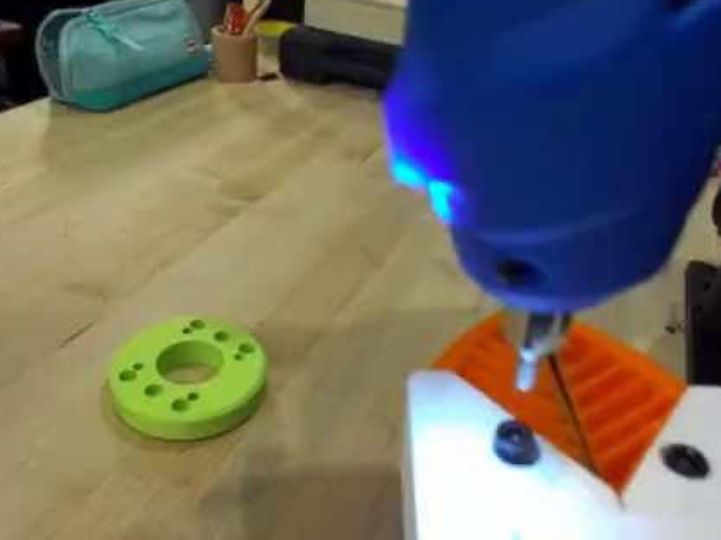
Prompt: Quick sanity check: the spot at pixel (61, 107) more than 50 centimeters out from the camera?
Response: yes

Prompt: Is the spot at pixel (362, 246) at less than 100 centimeters from the camera?
Response: yes

Prompt: Could you work out the distance between the spot at pixel (370, 269) and the spot at pixel (606, 160), in centimeters?
Response: roughly 41.1 centimeters

Prompt: What's the straight distance from the spot at pixel (611, 172) over to the spot at pixel (98, 523), in centimeters?
Response: roughly 29.1 centimeters

Prompt: Can you measure the spot at pixel (123, 396) to the spot at pixel (61, 107), in centimeters?
Response: roughly 48.0 centimeters

Prompt: What's the distance from my viewpoint to the spot at pixel (606, 160), in centimeters?
Response: roughly 9.4 centimeters

Prompt: Tell me the distance between the camera and the spot at pixel (611, 172). (Unit: centimeters)
Response: roughly 9.5 centimeters

